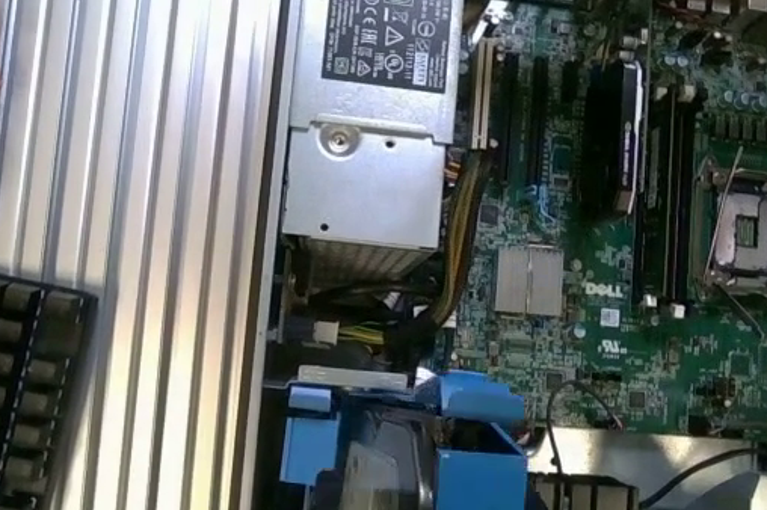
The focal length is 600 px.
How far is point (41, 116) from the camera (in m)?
0.391
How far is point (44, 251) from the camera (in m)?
0.386
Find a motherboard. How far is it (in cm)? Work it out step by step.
Pixel: (692, 291)
Endpoints: (646, 432), (670, 9)
Apparent size = sqrt((670 - 646)^2 + (432 - 9)^2) = 424 px
Physical size: about 29.2 cm
Distance = focal length * physical size / apparent size = 600 * 29.2 / 424 = 41.3 cm
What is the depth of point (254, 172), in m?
0.403
